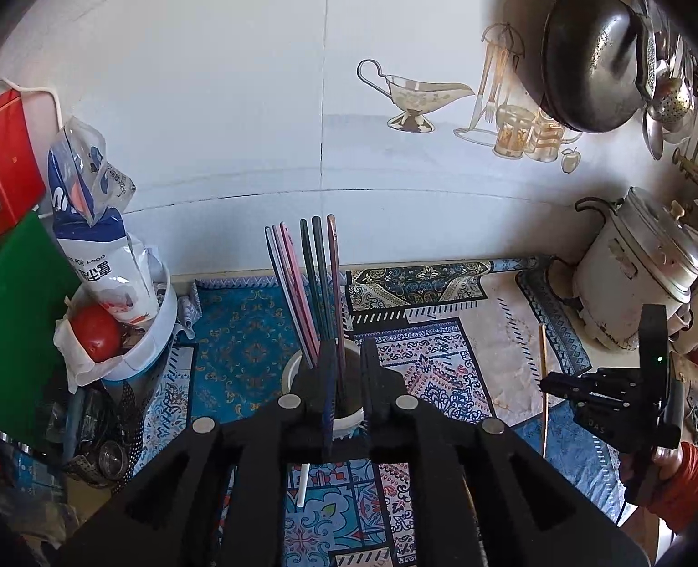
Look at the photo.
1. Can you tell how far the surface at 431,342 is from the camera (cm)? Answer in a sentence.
The surface at 431,342 sits 39.2 centimetres from the camera.
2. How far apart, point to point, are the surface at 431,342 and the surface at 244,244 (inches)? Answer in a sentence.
The distance from the surface at 431,342 to the surface at 244,244 is 11.9 inches.
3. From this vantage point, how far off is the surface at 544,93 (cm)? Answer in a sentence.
The surface at 544,93 is at a depth of 23.0 centimetres.
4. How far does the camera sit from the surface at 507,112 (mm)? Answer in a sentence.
Along the camera's viewing axis, the surface at 507,112 is 258 millimetres out.
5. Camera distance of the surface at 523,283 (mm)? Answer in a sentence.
The depth of the surface at 523,283 is 487 millimetres.
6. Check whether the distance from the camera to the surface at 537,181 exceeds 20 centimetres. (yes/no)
Yes.
